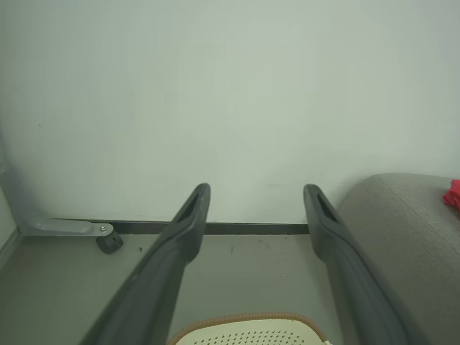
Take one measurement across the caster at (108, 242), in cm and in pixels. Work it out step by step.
True size ≈ 6.6 cm
Edge pixels: (99, 248), (120, 237)
Size in the image = √((120 − 99)² + (248 − 237)²) = 24 px
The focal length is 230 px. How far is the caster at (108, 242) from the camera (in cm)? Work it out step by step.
Depth = focal length × true size ÷ size in the image = 230 × 6.6 ÷ 24 = 63.2 cm
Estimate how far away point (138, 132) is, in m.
0.542
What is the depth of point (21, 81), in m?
0.424
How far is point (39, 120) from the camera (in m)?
0.473
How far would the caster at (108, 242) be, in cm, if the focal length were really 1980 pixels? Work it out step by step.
Depth = focal length × true size ÷ size in the image = 1980 × 6.6 ÷ 24 = 544.5 cm
